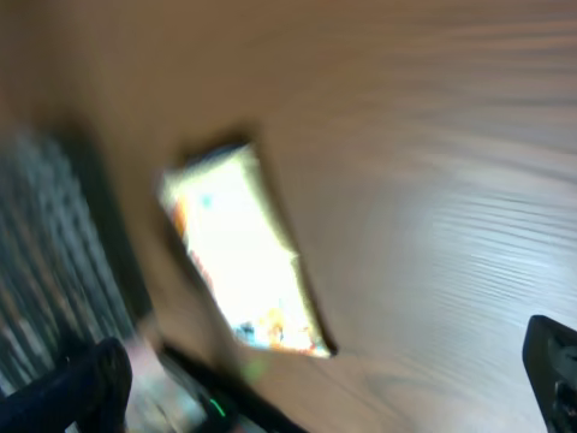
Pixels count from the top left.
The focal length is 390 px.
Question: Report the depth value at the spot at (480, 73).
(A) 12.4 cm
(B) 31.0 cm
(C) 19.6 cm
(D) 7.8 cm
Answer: C

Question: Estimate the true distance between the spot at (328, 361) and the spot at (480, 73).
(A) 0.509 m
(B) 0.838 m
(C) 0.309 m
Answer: C

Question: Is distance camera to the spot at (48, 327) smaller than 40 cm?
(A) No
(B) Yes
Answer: A

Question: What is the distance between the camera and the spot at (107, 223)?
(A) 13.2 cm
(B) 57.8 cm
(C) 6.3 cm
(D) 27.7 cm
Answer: B

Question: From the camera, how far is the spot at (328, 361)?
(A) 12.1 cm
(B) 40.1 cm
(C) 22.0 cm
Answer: B

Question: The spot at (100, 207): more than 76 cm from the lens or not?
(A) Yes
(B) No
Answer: B

